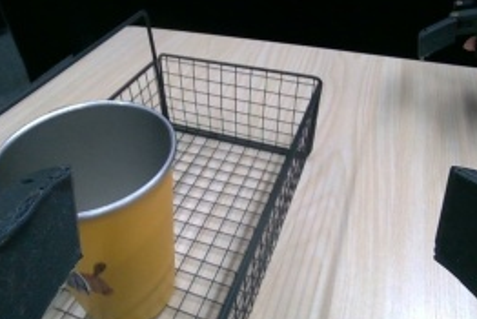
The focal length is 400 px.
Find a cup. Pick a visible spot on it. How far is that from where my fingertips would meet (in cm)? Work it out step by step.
Where the fingertips would meet: at (258, 177), depth ≈ 11.2 cm
Cup: at (110, 210), depth ≈ 15.3 cm
Ahead = object depth - fingertip depth = 15.3 - 11.2 = 4.1 cm
Right of the fingertips ≈ -5.4 cm
Down from the fingertips ≈ 1.5 cm
Straight-line distance = √(ahead² + right² + down²) = √(4.1² + (-5.4)² + 1.5²) = 6.9 cm
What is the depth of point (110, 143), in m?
0.227
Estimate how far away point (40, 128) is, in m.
0.205
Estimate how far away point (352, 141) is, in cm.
36.9
